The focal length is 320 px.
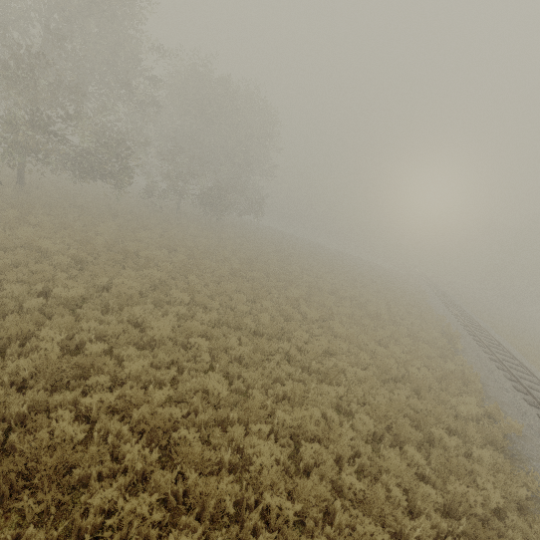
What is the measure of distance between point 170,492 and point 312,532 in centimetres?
241

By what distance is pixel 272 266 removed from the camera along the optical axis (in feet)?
76.6

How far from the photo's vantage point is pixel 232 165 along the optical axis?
34765mm

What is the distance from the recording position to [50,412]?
6062 millimetres

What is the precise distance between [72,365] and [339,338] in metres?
9.94

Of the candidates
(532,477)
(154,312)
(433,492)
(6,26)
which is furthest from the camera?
(6,26)

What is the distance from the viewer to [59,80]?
59.8 ft

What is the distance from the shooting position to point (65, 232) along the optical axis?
50.5 ft

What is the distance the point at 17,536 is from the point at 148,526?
5.10 feet

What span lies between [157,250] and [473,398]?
1571cm

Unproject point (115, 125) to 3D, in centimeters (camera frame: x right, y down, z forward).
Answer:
(-1240, -1168, 2571)

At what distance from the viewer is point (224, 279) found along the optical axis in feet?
54.8

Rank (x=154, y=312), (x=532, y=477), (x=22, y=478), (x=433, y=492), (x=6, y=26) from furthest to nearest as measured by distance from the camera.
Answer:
(x=6, y=26)
(x=154, y=312)
(x=532, y=477)
(x=433, y=492)
(x=22, y=478)

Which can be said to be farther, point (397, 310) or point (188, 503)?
point (397, 310)

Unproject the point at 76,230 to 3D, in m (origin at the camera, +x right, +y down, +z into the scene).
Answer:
(-9.50, -1.96, 16.00)

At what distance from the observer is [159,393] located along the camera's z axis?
6.79m

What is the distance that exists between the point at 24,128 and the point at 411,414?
71.1 ft

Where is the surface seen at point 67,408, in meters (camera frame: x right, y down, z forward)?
(-3.77, 2.58, 6.20)

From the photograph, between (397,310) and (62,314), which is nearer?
(62,314)

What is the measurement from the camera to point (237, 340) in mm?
10314

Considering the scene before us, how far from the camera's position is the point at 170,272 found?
15.3 metres

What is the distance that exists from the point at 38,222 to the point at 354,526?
62.5ft
